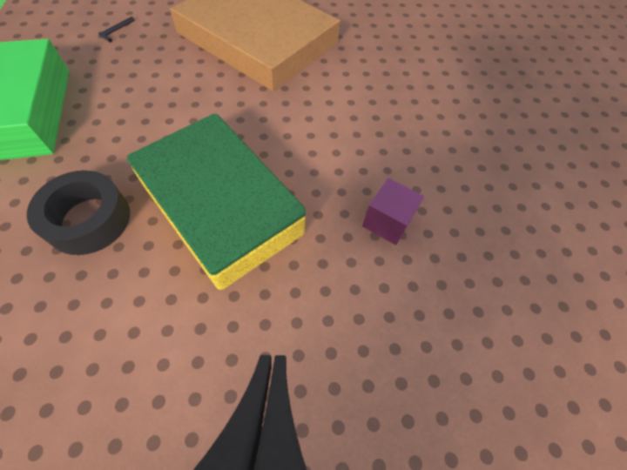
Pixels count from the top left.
**For this image, determine the depth of point (88, 257). A rough figure will do.**
0.22 m.

**Check which of the sponge at (219, 198) and the box at (259, 35) is farther from the camera.**
The box.

**Can you tell me which is farther away, the block at (392, 211) or the hex key at (115, 28)?**
The hex key.

**Quick one: depth of point (465, 203)? A rough figure will do.**
0.25 m.

**What is the depth value of point (497, 448)? A rough figure will do.**
0.18 m.

**Estimate the distance from the camera to point (478, 413). A rough figure will do.**
0.18 m.

**Camera-to-point (0, 376) range? A rough figure will do.**
0.18 m.

